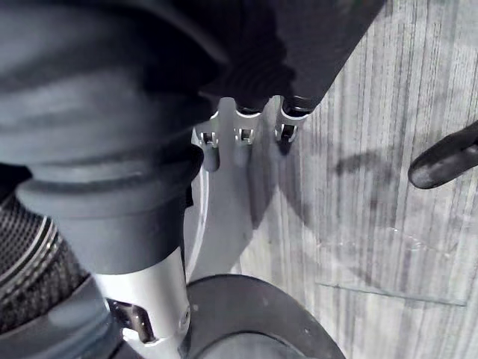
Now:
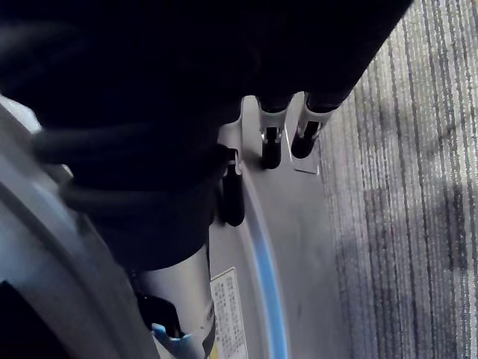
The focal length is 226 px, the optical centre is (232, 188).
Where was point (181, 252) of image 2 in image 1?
on the gripper
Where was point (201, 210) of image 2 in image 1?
on the gripper
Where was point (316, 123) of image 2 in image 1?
on the gripper
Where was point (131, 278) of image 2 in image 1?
on the gripper
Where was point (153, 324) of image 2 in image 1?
on the gripper
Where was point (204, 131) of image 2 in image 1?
on the gripper
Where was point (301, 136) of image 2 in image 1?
on the gripper
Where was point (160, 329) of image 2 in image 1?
on the gripper
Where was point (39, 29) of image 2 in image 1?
on the gripper
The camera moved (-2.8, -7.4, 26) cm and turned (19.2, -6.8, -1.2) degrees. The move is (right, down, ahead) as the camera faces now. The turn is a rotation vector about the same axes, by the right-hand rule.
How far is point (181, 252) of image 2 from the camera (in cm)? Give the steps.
Same point in image 1: it moves with the camera, so can't triangulate
Depth by eye ≈ 6.0 cm
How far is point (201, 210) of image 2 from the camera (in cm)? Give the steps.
Same point in image 1: it moves with the camera, so can't triangulate
Depth by eye ≈ 6.0 cm
